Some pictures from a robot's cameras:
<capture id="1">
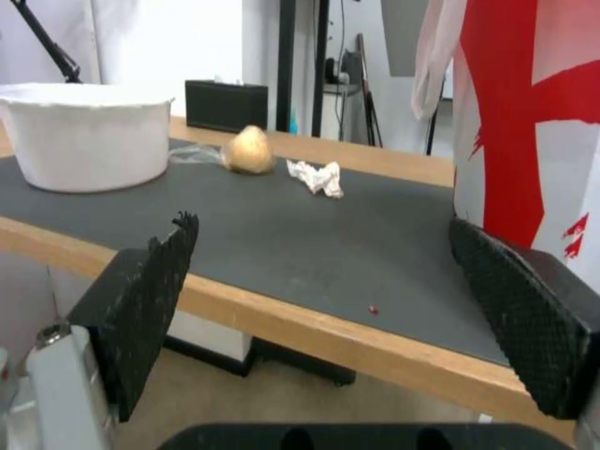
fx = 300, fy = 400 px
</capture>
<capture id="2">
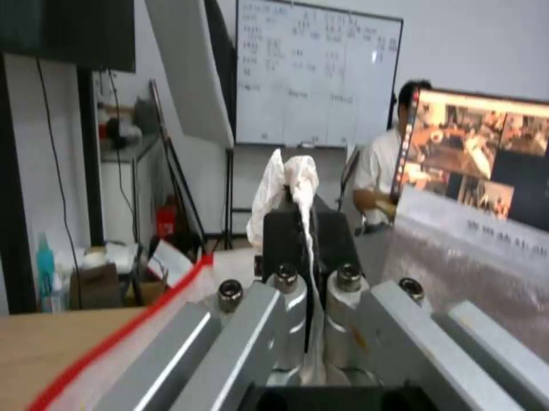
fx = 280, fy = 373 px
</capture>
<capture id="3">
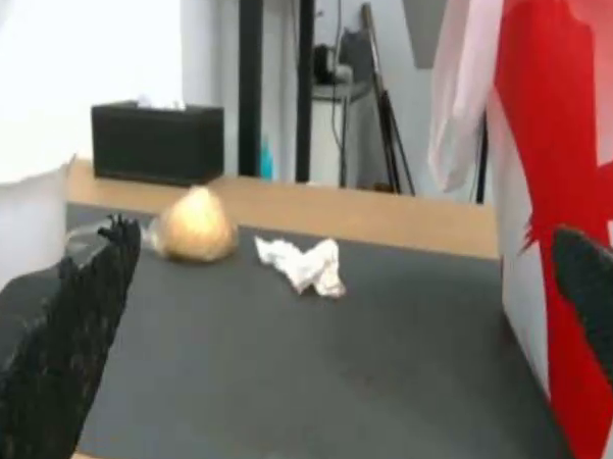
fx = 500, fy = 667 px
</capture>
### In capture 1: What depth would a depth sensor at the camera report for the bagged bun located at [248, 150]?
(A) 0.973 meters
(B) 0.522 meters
B

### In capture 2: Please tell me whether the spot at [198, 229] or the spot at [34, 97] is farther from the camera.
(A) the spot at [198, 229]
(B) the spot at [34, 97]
A

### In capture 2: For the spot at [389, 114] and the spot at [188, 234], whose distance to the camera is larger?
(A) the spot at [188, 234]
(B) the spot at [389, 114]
B

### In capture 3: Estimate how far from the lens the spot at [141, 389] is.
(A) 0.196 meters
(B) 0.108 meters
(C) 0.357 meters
C

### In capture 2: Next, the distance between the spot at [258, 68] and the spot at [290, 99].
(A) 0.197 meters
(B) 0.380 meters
B

